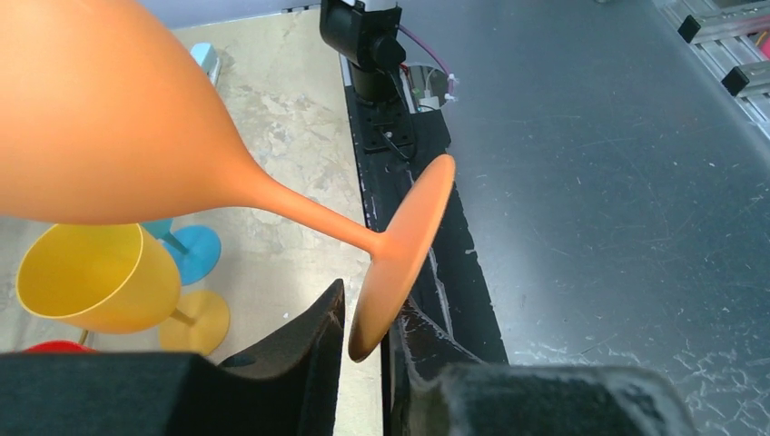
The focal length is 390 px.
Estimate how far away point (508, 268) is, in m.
0.41
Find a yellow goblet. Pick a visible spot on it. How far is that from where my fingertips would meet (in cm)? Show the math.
Where the fingertips would meet: at (370, 288), depth ≈ 14.8 cm
Yellow goblet: at (97, 282), depth ≈ 31.2 cm
Ahead = object depth - fingertip depth = 31.2 - 14.8 = 16.4 cm
Right of the fingertips ≈ -22.9 cm
Down from the fingertips ≈ 2.4 cm
Distance = sqrt(ahead^2 + right^2 + down^2) = sqrt(16.4^2 + (-22.9)^2 + 2.4^2) = 28.3 cm
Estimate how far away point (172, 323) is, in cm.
40.5
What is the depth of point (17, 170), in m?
0.09
